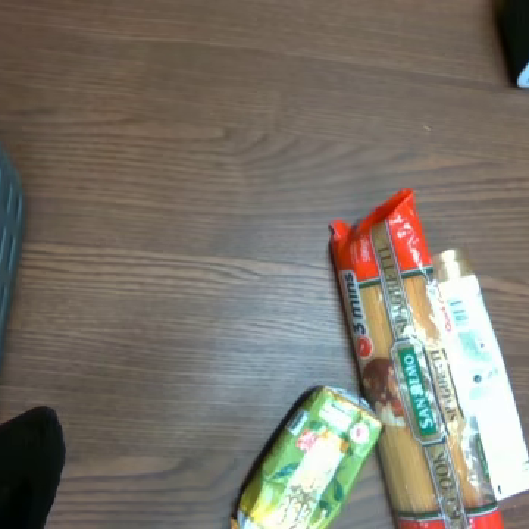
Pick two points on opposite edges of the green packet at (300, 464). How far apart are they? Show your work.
True size ≈ 6.6 cm
Edges: (271, 448), (348, 493)
Size in pixels = √((348 − 271)² + (493 − 448)²) = 89 px
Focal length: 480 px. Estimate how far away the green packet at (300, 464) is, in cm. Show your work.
Depth = focal length × true size / size in pixels = 480 × 6.6 / 89 = 35.6 cm
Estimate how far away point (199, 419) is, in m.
0.380
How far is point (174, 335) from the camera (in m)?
0.391
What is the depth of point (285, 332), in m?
0.407
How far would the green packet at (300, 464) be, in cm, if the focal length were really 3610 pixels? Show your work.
Depth = focal length × true size / size in pixels = 3610 × 6.6 / 89 = 267.7 cm
